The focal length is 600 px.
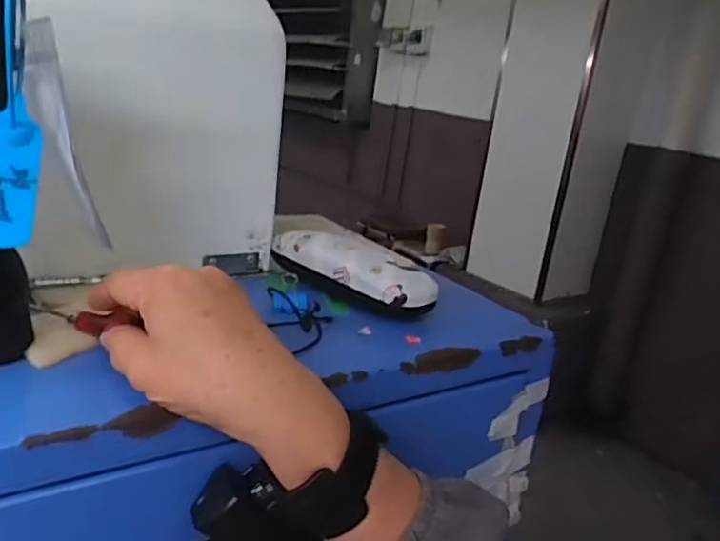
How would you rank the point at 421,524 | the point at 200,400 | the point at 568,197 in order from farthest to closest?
the point at 568,197
the point at 421,524
the point at 200,400

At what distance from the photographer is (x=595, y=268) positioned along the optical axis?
251.6 centimetres

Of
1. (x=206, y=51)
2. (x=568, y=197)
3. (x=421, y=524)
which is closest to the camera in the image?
(x=421, y=524)

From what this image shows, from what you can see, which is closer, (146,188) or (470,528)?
(470,528)

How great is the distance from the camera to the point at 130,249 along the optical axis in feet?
1.568

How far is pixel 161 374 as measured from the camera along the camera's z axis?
0.938 ft

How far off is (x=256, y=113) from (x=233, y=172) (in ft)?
0.167

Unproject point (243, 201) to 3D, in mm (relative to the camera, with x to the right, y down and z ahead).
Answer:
(-97, -57, 501)

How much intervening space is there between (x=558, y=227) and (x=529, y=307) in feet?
1.222

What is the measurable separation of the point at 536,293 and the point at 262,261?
2.228 metres

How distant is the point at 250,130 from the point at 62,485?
0.978ft

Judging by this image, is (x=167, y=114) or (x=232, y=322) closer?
(x=232, y=322)

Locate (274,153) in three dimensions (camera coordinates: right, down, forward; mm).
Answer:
(-70, -96, 497)

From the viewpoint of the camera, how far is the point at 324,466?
0.957 ft

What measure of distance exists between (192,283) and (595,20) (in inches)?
91.03

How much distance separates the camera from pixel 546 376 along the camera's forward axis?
48.8 centimetres

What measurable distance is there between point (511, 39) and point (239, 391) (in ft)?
8.682

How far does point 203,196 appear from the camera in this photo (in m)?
0.488

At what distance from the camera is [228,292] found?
1.009 ft

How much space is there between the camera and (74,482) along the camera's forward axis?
28.6 cm

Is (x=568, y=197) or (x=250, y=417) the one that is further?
(x=568, y=197)

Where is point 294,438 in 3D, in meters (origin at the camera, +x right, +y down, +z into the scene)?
(-0.031, 0.080, 0.289)

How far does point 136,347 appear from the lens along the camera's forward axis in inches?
11.76
